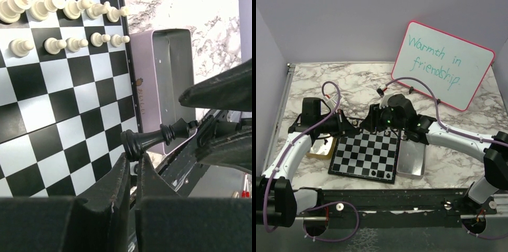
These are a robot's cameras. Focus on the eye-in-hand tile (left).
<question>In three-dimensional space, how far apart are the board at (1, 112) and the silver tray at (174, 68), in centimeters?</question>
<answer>About 30.1cm, straight-line.</answer>
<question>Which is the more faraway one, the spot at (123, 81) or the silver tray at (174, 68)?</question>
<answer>Probably the silver tray at (174, 68).</answer>
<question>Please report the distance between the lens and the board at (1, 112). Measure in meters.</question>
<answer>Somewhere near 0.213m.</answer>
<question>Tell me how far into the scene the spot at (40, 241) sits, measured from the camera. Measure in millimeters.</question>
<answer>31mm or so.</answer>
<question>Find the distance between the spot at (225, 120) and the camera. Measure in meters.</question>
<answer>0.646m or so.</answer>
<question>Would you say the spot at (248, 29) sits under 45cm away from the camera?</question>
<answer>No.</answer>
